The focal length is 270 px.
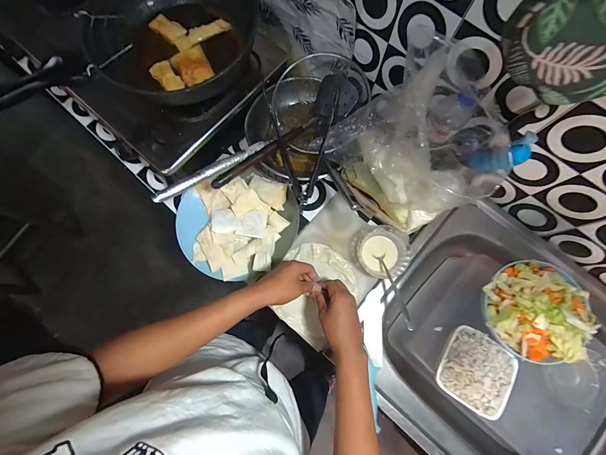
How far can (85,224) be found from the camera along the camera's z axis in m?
1.48

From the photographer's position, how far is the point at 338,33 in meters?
0.57

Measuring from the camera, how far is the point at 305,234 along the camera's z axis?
62.0 cm

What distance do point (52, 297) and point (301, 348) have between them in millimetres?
1269

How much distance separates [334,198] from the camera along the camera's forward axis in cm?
64.1

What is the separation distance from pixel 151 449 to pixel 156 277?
1.56 metres

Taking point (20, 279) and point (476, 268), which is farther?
point (20, 279)

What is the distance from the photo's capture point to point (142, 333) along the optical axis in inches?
13.96

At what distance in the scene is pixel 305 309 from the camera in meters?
0.58

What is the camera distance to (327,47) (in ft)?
2.04

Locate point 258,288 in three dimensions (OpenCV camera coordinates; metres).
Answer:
(-0.073, 0.099, 0.435)

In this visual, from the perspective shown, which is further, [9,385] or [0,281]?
[0,281]

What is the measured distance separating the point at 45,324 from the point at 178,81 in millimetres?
1448

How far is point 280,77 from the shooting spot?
60.8cm

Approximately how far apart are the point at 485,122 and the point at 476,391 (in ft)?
1.52

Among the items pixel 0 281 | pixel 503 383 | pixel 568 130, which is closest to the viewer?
pixel 568 130

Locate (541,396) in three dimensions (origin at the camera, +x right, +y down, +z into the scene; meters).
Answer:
(0.466, 0.329, 0.520)

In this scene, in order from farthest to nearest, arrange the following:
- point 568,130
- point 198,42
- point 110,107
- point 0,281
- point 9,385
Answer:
point 0,281 > point 110,107 > point 198,42 > point 568,130 > point 9,385

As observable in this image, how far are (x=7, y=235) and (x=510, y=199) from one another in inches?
75.37

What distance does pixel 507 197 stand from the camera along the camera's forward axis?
58.8cm

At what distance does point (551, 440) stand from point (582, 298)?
28.1 cm

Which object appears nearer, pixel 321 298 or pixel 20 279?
pixel 321 298

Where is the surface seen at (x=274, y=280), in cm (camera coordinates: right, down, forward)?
(-4.8, 9.0, 44.8)
